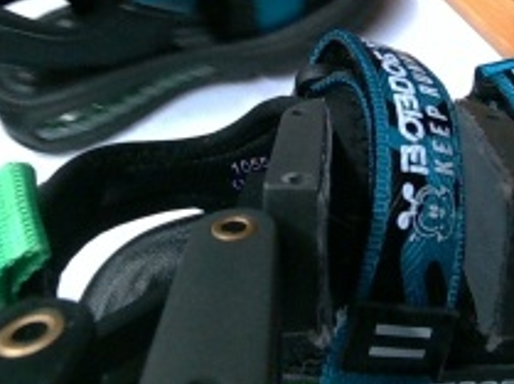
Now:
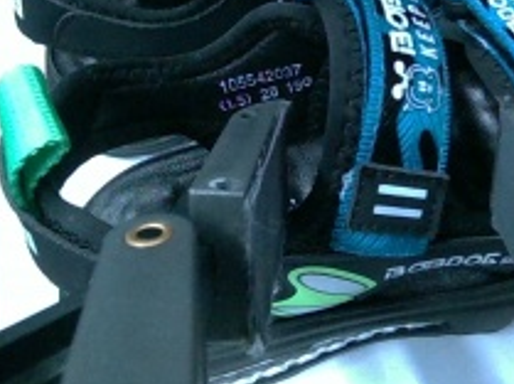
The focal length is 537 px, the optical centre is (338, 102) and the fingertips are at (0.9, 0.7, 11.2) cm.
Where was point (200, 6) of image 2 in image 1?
[96, 21]
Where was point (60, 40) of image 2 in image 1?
out of view
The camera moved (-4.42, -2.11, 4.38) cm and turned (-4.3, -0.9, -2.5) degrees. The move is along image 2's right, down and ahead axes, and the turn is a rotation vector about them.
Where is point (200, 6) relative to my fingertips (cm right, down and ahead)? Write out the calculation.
In image 1: (96, 21)
Lens distortion: small
With the camera's turn undone = (96, 21) rotated by (4.3, 0.9, 2.5) degrees = (107, -31)
Parallax in x = 107 - 200 = -93 px
Pixels from centre = 107 - 338 = -231 px
Depth = (focal length * move right - pixels from centre * move ahead) / parallax = (537 * (-4.42) - (-231) * 4.38) / (-93) = (-2373.54 - (-1011.78)) / (-93) = -1361.76 / (-93) = 14.6 cm
Right of the camera = (x - centre x) * depth / focal length = (200 - 338) * 14.6 / 537 = -3.8 cm
Down from the camera = (y - centre y) * depth / focal length = (6 - 102) * 14.6 / 537 = -2.6 cm
Offset = (right, down, depth) - fingertips = (-3.8, -2.6, 14.6) - (0.9, 0.7, 11.2) = (-4.7, -3.3, 3.4) cm
Between the fingers? no
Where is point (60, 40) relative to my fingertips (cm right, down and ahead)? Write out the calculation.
In image 1: out of view, so can't triangulate
Depth ~ 15.1 cm
Right of the camera = (x - centre x) * depth / focal length = (60 - 338) * 15.1 / 537 = -7.8 cm
Down from the camera = (y - centre y) * depth / focal length = (40 - 102) * 15.1 / 537 = -1.7 cm
Offset = (right, down, depth) - fingertips = (-7.8, -1.7, 15.1) - (0.9, 0.7, 11.2) = (-8.7, -2.4, 3.9) cm
Between the fingers? no
